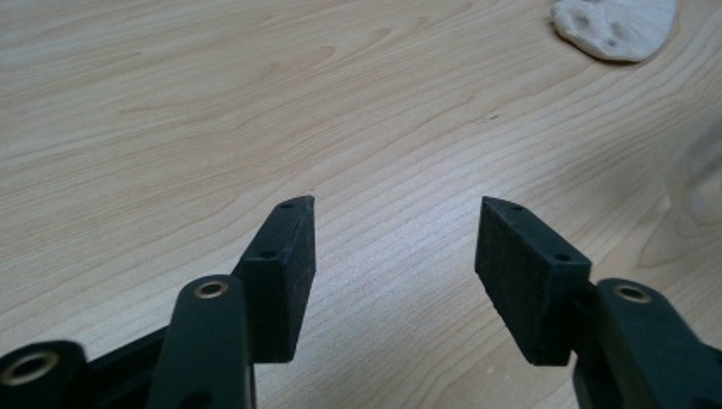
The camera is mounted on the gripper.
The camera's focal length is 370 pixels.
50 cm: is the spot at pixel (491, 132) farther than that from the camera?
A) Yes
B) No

B)

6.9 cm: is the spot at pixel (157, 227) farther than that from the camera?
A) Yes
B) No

A)

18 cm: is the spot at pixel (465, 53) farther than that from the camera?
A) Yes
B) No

A)

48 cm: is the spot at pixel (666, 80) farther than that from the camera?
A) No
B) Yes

A)

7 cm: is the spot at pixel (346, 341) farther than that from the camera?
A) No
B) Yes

B)

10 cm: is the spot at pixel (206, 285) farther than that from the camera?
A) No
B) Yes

A)

